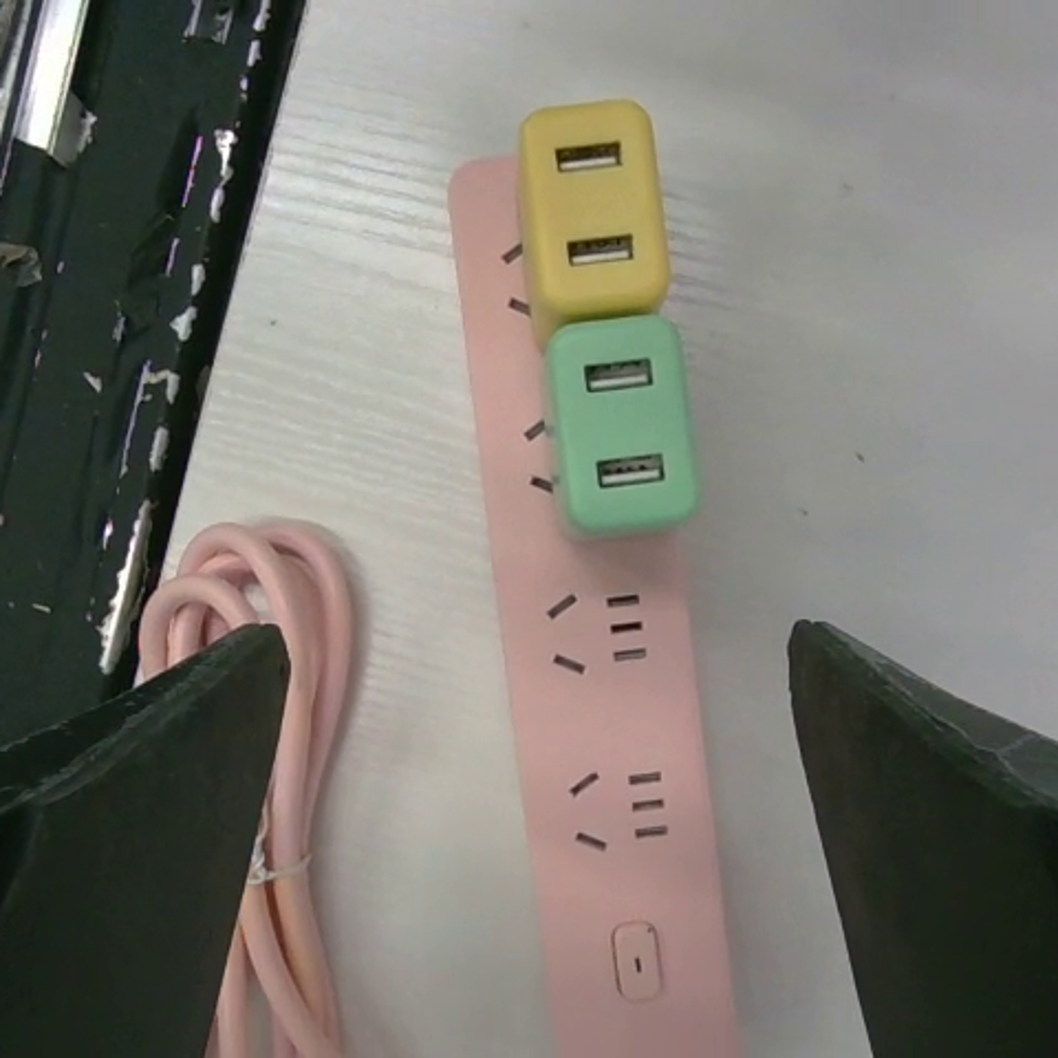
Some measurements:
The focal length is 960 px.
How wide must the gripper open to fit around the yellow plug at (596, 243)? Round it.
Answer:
1 in
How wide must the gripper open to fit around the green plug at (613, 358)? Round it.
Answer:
1 in
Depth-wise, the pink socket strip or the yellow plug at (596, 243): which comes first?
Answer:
The yellow plug
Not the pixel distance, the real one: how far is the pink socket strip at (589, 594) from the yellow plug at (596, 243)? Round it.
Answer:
3 in
